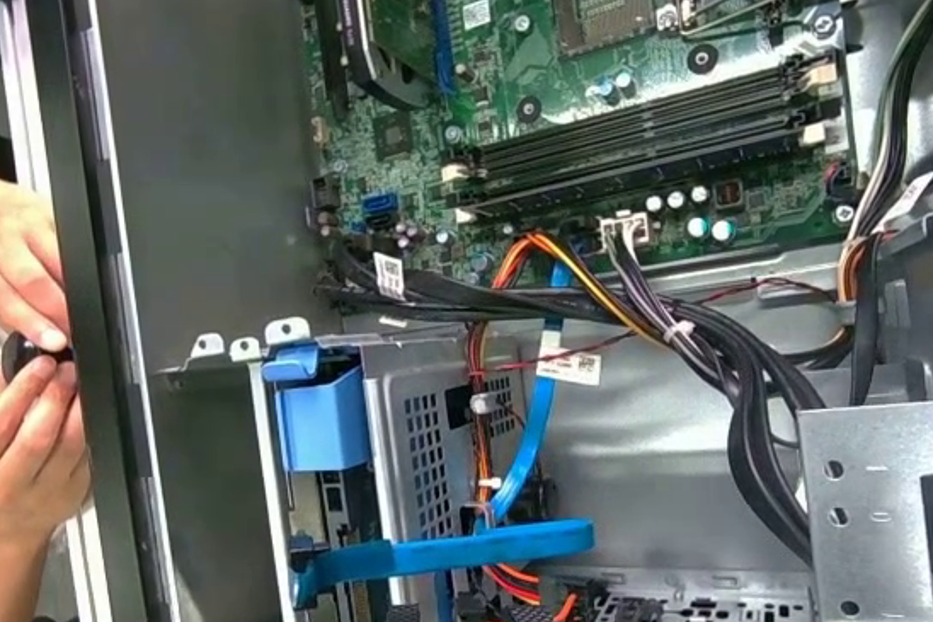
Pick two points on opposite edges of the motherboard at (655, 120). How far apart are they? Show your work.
True size ≈ 24.6 cm
Edges: (312, 120), (845, 120)
Size in the image = 845 − 312 = 533 px
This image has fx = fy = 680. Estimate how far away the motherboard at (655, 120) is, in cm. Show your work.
Distance = focal length × true size / size in the image = 680 × 24.6 / 533 = 31.4 cm
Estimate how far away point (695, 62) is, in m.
0.28
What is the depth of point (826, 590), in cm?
14.5
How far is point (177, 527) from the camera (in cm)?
23.8
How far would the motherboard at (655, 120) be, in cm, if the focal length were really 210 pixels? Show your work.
Distance = focal length × true size / size in the image = 210 × 24.6 / 533 = 9.7 cm
